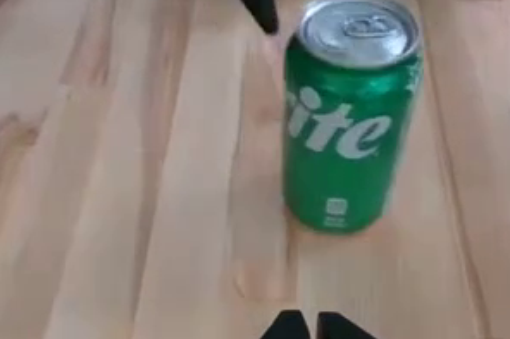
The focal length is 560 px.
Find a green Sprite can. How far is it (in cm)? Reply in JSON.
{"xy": [354, 49], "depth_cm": 24.0}
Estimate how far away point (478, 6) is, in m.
0.46
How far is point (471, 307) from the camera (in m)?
0.31
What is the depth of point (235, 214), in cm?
34.3
